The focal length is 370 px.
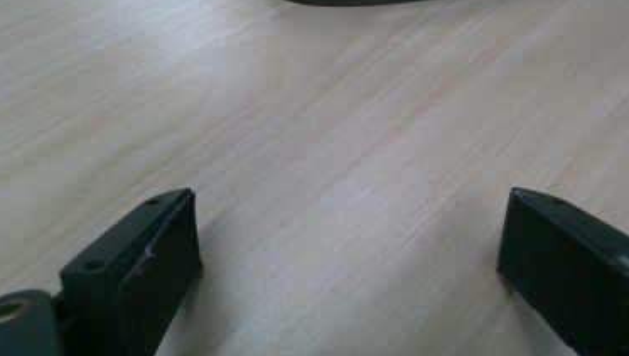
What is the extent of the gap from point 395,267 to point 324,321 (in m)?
0.026

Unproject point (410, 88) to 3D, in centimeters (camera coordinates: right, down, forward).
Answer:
(3.7, -3.4, 14.0)

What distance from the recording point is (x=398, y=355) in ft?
0.313

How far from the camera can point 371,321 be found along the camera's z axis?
0.099 m

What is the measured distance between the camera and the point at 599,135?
0.130m

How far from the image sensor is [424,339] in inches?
3.83

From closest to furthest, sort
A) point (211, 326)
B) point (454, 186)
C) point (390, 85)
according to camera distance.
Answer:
point (211, 326), point (454, 186), point (390, 85)

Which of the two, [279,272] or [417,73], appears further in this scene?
[417,73]

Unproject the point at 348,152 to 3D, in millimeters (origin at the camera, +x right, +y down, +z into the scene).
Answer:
(12, -9, 126)

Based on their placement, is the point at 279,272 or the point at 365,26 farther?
the point at 365,26

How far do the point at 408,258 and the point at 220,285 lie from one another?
0.056 metres

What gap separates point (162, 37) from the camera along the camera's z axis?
153mm

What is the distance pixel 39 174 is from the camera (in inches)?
4.74

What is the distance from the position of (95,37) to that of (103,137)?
0.176 feet

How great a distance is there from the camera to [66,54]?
0.147 metres

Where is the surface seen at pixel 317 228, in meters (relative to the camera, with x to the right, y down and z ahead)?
(0.001, 0.016, 0.112)

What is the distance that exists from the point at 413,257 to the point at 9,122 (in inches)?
5.85

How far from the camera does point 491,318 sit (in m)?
0.100

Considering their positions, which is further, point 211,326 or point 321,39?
point 321,39

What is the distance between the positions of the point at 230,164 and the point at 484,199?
0.084m

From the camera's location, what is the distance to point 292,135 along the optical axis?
12.9cm

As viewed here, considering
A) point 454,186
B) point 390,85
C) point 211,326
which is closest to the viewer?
point 211,326

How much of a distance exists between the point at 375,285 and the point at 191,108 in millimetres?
90
